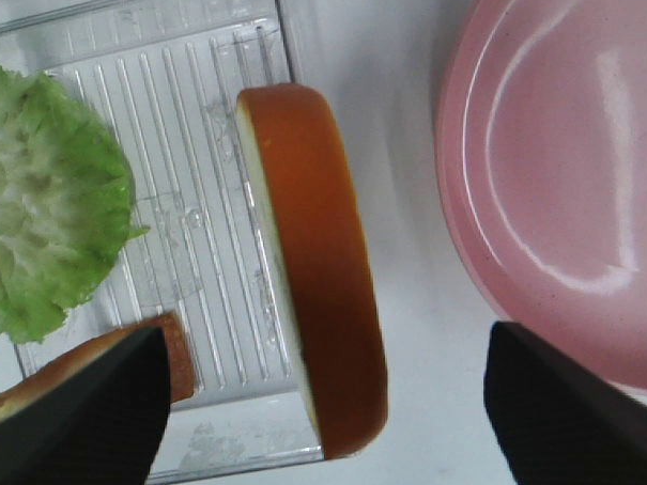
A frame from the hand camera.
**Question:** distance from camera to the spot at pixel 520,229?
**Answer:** Roughly 9.3 in from the viewpoint.

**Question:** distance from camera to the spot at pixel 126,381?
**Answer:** Roughly 3.8 in from the viewpoint.

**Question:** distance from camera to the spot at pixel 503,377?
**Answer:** Roughly 4.4 in from the viewpoint.

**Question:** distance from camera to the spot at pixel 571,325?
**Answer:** Roughly 9.4 in from the viewpoint.

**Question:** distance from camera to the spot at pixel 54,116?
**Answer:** Roughly 9.1 in from the viewpoint.

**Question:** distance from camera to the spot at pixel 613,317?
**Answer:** Roughly 9.4 in from the viewpoint.

